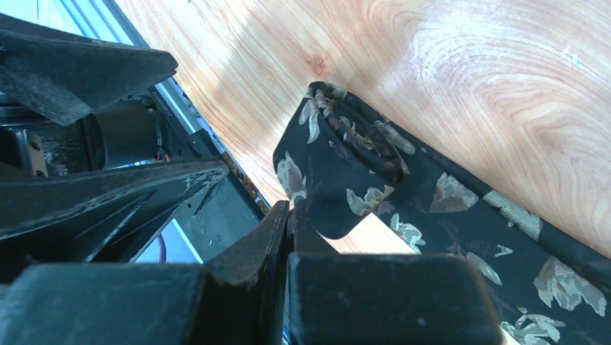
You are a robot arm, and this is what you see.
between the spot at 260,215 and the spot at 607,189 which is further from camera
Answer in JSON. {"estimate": "spot at 260,215"}
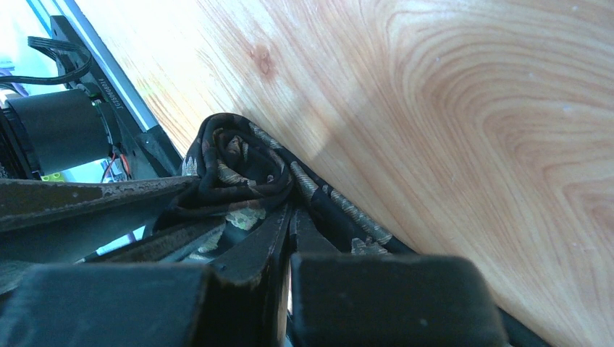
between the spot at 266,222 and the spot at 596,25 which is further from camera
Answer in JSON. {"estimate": "spot at 266,222"}
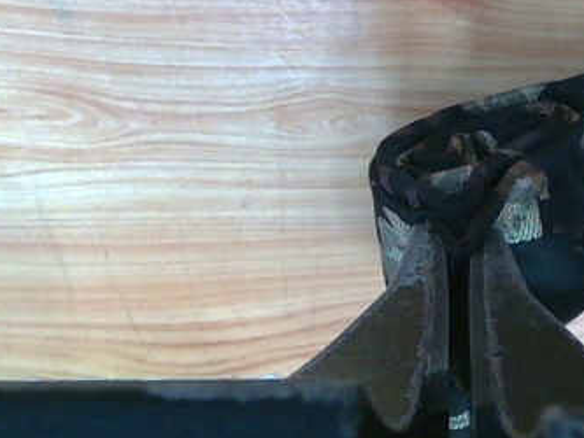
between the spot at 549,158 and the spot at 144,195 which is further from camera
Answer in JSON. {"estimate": "spot at 144,195"}
